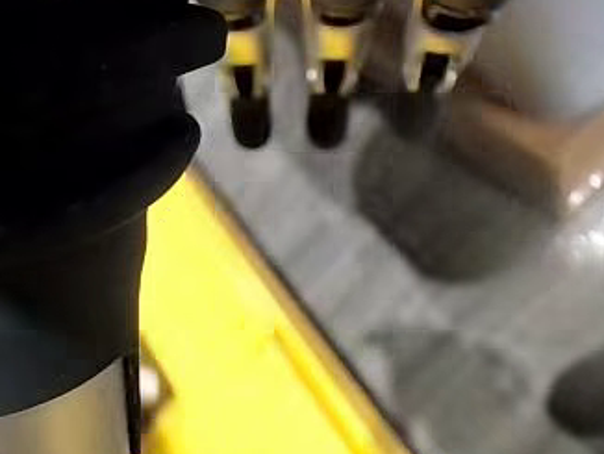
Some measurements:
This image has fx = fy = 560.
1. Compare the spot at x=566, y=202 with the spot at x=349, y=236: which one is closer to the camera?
spot at x=566, y=202
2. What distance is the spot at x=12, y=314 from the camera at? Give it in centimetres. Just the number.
6.1
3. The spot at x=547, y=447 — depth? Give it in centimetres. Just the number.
54.8
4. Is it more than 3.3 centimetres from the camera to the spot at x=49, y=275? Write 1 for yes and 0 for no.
1
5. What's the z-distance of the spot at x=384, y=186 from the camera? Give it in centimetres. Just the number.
64.5
